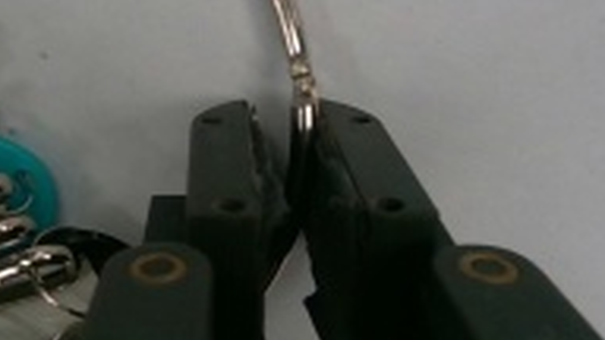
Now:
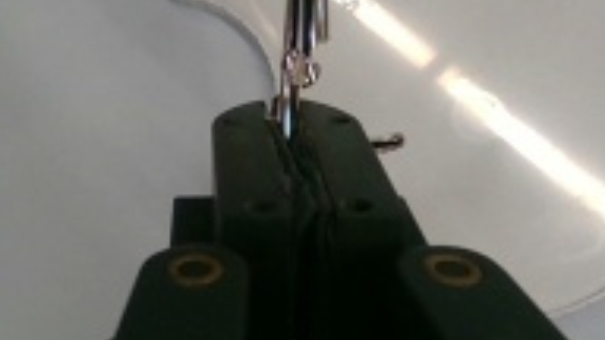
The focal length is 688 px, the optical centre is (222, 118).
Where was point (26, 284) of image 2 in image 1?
out of view
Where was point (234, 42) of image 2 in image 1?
out of view
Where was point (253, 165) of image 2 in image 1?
on the gripper
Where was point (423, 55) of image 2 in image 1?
out of view
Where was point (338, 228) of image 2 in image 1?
on the gripper
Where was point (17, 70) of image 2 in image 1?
out of view
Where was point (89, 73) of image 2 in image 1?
out of view
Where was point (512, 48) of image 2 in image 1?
out of view
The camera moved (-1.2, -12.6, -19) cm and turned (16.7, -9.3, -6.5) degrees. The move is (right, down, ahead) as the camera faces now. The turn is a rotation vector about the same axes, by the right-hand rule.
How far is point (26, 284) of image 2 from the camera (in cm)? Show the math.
Match in image 1: out of view, so can't triangulate
Depth by eye: about 32.8 cm
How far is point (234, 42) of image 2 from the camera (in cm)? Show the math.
Match in image 1: out of view, so can't triangulate
Depth by eye: about 32.2 cm
